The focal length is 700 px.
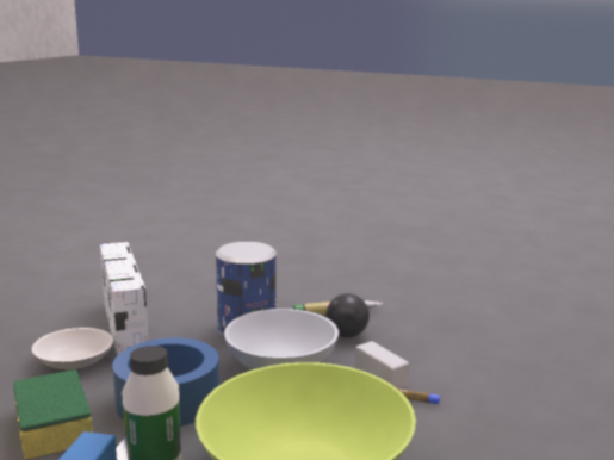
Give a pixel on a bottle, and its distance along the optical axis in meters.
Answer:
(152, 416), 0.596 meters

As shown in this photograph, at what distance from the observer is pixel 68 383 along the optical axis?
0.709 meters

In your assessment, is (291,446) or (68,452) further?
(291,446)

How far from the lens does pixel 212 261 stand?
116.0 centimetres

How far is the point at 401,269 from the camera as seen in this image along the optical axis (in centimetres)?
113.7

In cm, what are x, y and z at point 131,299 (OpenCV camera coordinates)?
(-19.8, 8.0, 81.2)

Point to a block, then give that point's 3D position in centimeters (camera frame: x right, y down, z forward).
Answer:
(382,364), at (8.3, 14.9, 76.8)

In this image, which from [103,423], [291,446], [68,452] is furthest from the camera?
[103,423]

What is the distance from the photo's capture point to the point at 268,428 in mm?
672

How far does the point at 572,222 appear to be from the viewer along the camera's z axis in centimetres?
143.4

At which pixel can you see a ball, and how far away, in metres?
(348, 315), 0.862 metres

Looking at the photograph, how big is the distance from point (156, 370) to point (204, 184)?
3.627 ft

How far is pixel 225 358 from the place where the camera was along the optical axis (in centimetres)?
83.7

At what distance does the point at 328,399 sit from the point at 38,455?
0.881 feet

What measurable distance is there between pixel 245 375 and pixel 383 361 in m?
0.170

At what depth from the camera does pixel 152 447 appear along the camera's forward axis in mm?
604

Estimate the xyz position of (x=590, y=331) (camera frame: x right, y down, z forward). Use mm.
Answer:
(384, 138, 917)

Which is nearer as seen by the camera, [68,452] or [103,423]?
[68,452]

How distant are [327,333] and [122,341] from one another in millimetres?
236

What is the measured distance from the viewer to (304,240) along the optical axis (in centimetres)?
127.9
